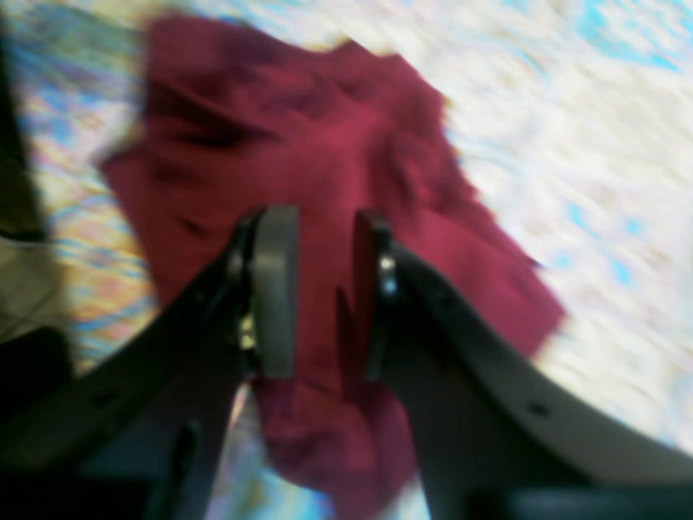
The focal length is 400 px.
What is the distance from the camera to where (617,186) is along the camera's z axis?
0.243 meters

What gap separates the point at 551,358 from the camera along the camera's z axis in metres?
0.211

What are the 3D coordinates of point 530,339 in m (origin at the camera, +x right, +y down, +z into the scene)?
(0.095, 0.041, 0.212)

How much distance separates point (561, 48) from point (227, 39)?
0.748ft

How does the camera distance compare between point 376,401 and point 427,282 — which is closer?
point 427,282

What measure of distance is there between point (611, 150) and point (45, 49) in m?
0.399

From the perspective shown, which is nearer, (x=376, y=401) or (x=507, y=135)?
(x=376, y=401)

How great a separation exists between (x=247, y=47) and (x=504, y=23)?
180mm

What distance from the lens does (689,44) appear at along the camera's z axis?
0.907 feet

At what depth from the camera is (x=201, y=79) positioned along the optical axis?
0.258 metres

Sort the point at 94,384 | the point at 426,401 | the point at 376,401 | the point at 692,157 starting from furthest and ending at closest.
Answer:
the point at 692,157
the point at 376,401
the point at 426,401
the point at 94,384

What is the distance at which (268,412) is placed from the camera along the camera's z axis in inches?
7.85

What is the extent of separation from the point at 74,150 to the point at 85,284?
97 mm

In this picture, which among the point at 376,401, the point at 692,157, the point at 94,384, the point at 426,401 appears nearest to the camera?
the point at 94,384

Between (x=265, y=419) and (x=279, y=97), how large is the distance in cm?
19.5

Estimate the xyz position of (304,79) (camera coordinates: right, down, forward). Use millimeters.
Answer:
(-28, -119, 260)

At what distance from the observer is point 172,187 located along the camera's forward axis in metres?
0.243

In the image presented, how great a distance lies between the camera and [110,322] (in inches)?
8.55

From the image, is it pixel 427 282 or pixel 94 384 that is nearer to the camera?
pixel 94 384

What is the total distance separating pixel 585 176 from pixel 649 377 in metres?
0.115

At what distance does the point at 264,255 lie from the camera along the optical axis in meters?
0.090

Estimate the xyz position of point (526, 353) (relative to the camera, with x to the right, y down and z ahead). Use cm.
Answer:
(9.2, 4.8, 21.0)

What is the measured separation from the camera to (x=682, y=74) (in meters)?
0.269
